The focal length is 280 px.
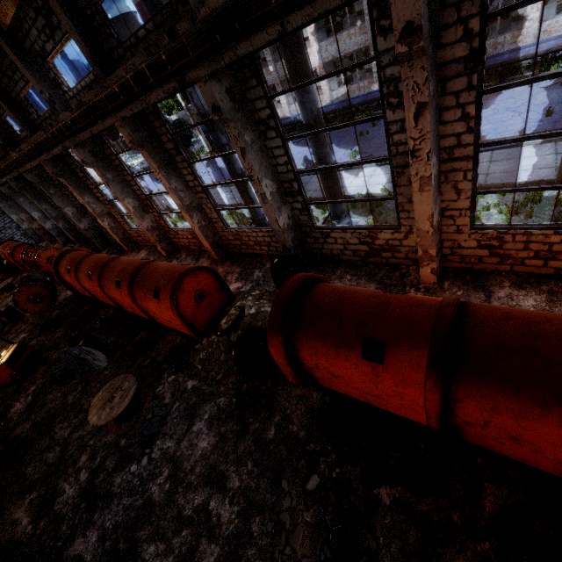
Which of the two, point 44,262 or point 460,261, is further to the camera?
point 44,262

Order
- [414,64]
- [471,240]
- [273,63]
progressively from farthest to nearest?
[273,63]
[471,240]
[414,64]

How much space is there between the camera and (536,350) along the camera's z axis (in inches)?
152

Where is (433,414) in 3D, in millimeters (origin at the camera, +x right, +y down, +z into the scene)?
(2639, 2304, 4867)

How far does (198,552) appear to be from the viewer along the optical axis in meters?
5.46

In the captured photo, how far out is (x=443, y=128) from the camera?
575cm

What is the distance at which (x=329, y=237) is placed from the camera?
31.4 feet

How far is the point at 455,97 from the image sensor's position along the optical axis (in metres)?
5.30

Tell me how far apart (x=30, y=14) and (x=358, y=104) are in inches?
787

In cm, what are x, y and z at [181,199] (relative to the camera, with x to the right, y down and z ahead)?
(-398, -324, 1122)

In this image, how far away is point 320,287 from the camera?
6422 millimetres

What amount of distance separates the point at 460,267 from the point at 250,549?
8173 millimetres

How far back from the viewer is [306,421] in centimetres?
654

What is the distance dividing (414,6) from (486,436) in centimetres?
667

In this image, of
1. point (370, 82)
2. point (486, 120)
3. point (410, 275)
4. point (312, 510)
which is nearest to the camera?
point (312, 510)

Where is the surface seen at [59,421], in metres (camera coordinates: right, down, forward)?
(-7.59, 4.80, 9.62)

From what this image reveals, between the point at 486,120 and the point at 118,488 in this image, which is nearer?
the point at 118,488

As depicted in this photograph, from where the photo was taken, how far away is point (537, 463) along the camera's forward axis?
4.39 m

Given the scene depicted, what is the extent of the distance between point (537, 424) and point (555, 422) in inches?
7.7

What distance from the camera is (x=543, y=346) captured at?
385 cm

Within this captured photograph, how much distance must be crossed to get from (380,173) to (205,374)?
42.0ft

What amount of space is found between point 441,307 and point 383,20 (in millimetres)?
5213
